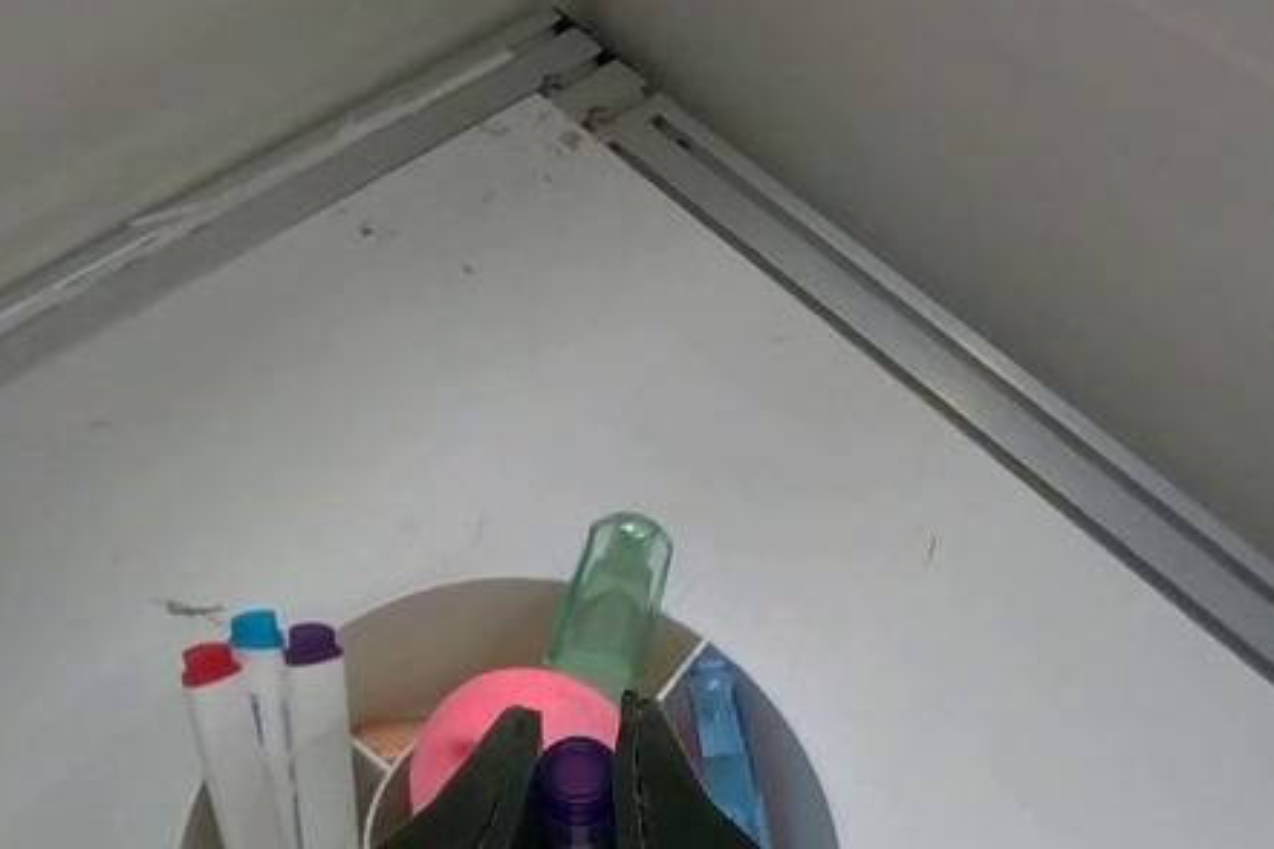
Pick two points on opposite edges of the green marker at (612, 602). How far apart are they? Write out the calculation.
Physical size ≈ 2.1 cm
Opposite edges: (571, 588), (656, 617)
Apparent size = sqrt((656 - 571)^2 + (617 - 588)^2) = 90 px
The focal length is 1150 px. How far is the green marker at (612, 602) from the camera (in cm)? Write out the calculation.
Depth = focal length * physical size / apparent size = 1150 * 2.1 / 90 = 26.8 cm
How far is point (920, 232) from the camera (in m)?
0.49
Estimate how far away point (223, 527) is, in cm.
38.5
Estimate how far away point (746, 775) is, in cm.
26.4
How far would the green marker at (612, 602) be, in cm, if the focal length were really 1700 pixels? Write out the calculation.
Depth = focal length * physical size / apparent size = 1700 * 2.1 / 90 = 39.7 cm
